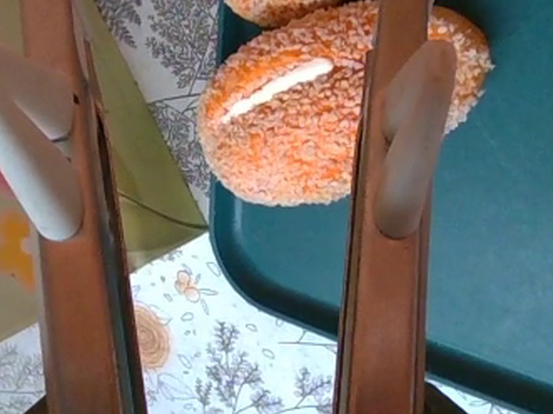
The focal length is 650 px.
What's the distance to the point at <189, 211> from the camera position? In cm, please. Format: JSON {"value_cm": 31.0}
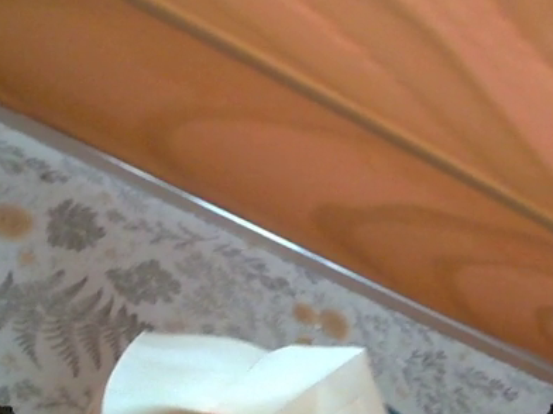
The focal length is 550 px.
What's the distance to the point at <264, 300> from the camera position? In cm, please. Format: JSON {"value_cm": 59.8}
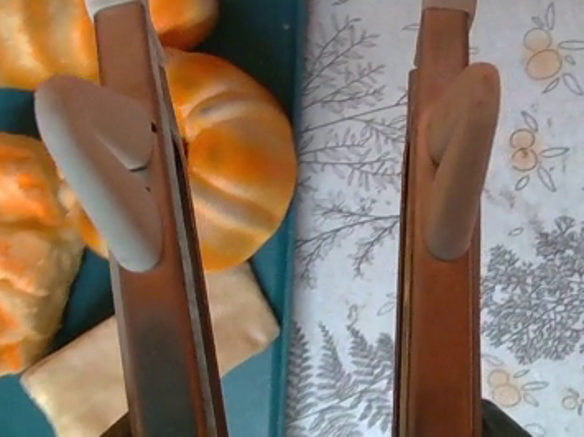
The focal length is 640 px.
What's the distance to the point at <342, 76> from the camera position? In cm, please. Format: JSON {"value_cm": 26.7}
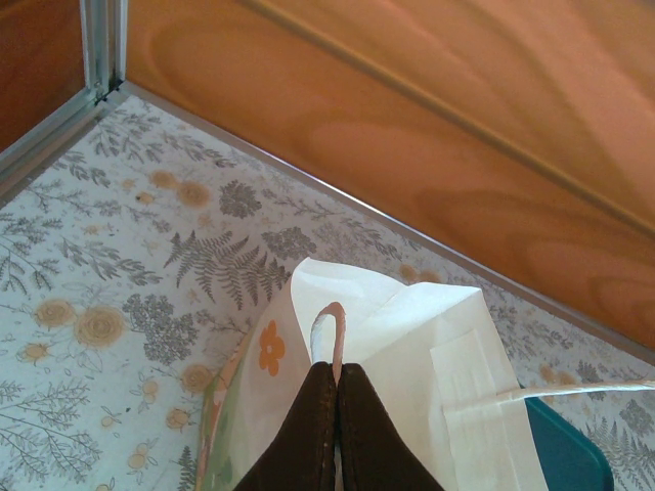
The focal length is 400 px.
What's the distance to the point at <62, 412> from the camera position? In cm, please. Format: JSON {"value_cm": 33.4}
